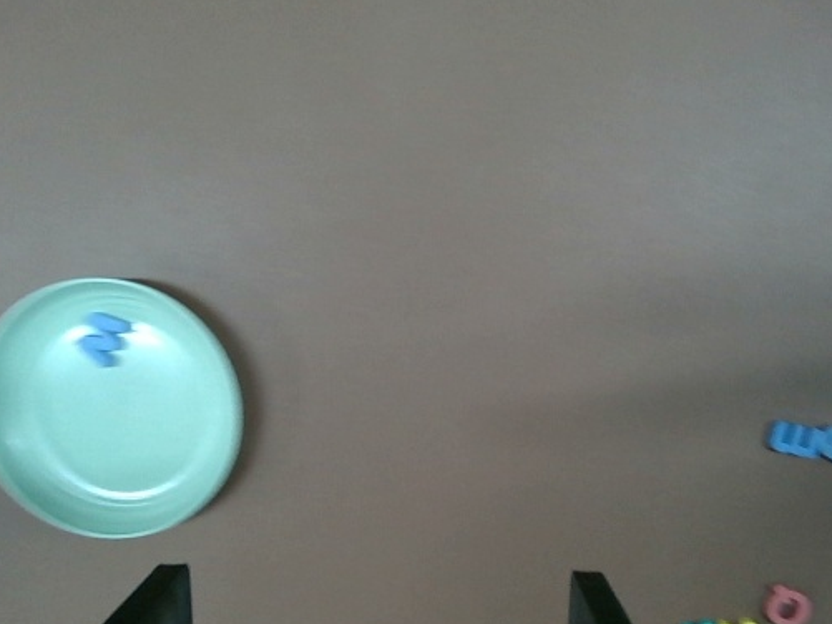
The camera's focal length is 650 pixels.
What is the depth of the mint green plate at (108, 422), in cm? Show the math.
Physical size ≈ 19.7 cm
Edges: (105, 279), (105, 536)
Size in pixels = 536 - 279 = 257 px
Distance from the camera = focal length * physical size / size in pixels = 650 * 19.7 / 257 = 49.8 cm
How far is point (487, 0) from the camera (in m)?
0.46
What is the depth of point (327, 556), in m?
0.52
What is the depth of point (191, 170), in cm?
47.8
